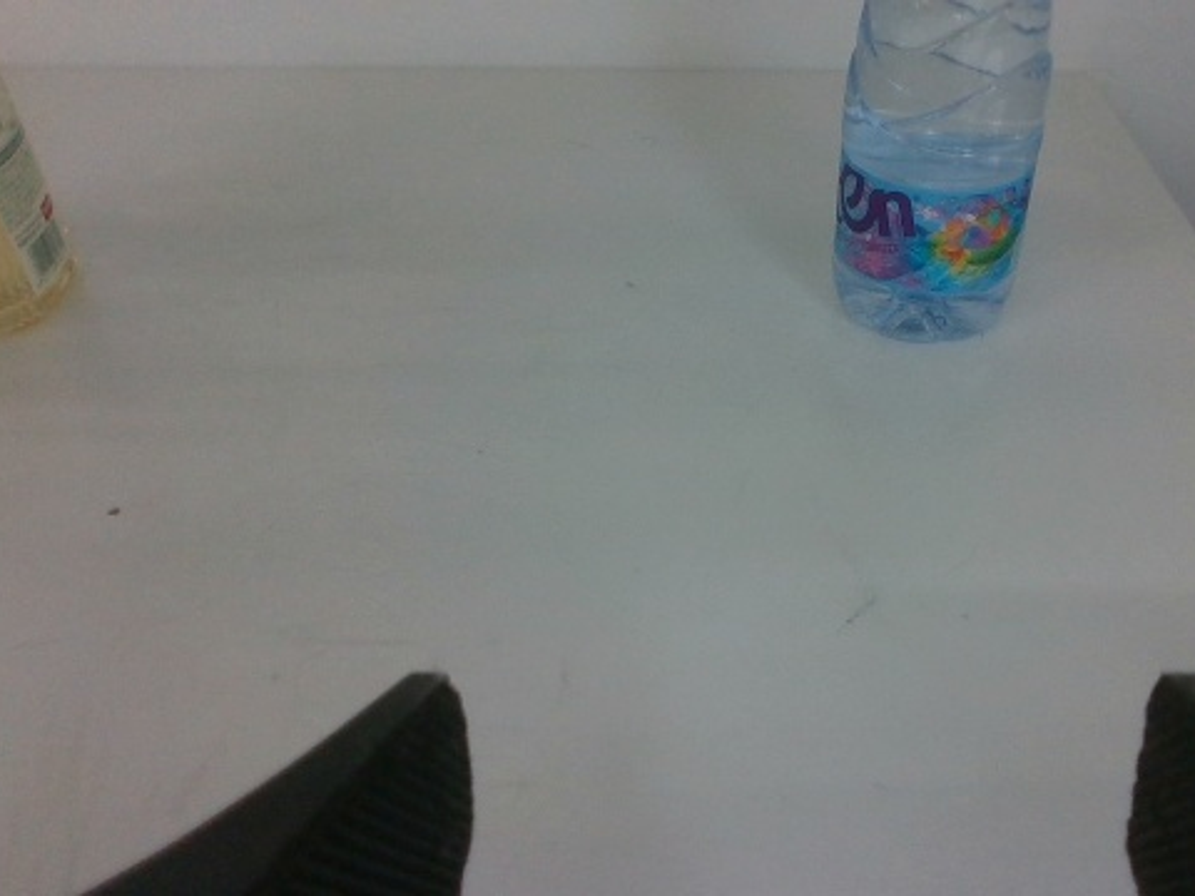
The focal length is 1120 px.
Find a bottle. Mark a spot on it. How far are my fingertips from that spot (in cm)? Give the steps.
Where the fingertips would meet: at (812, 747), depth: about 11.9 cm
Bottle: at (952, 63), depth: about 33.9 cm
Forward = object depth - fingertip depth = 33.9 - 11.9 = 22.0 cm
Right of the fingertips: about 5.4 cm
Down from the fingertips: about -14.7 cm
Straight-line distance = sqrt(forward^2 + right^2 + down^2) = sqrt(22.0^2 + 5.4^2 + (-14.7)^2) = 27.0 cm
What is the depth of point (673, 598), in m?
0.30
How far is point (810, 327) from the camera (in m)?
0.41
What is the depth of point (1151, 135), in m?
0.62
